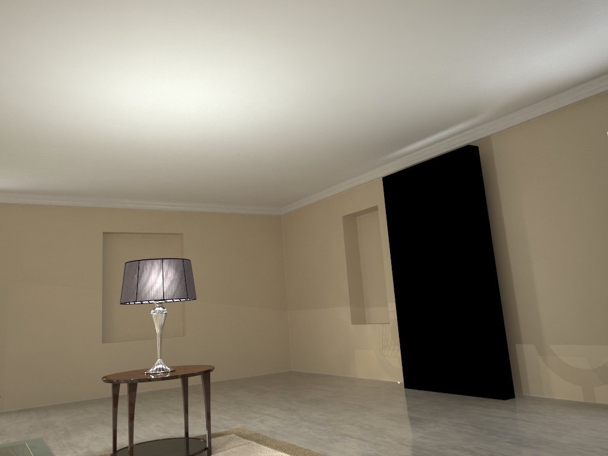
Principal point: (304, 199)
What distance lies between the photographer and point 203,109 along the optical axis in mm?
4015

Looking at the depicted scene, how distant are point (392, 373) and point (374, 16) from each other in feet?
13.4

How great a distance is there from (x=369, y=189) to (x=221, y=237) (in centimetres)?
232

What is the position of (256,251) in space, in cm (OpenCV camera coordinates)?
(-69, 74, 755)

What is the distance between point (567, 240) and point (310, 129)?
2272mm

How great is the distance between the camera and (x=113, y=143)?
15.2 feet

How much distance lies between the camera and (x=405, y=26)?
3021 millimetres

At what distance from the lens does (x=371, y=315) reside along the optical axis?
6.40 metres

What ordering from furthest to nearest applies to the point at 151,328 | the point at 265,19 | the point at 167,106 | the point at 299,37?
the point at 151,328 > the point at 167,106 > the point at 299,37 > the point at 265,19

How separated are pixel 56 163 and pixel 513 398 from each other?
4594 mm

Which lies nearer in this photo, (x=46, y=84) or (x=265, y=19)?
(x=265, y=19)

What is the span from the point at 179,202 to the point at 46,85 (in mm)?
3717

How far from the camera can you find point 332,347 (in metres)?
6.66

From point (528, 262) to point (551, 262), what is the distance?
207 mm

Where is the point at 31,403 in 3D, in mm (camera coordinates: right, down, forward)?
(-2962, 2211, 5709)

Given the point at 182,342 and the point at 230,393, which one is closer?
the point at 230,393

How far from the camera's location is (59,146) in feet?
15.1

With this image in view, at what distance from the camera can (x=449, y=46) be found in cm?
329

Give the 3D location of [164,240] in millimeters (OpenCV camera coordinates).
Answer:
(-1861, 547, 7026)

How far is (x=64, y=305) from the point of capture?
6088 millimetres

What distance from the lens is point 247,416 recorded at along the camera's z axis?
4.32m

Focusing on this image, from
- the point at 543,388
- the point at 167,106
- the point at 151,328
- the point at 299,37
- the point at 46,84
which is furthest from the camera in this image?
the point at 151,328

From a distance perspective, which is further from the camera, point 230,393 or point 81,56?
point 230,393
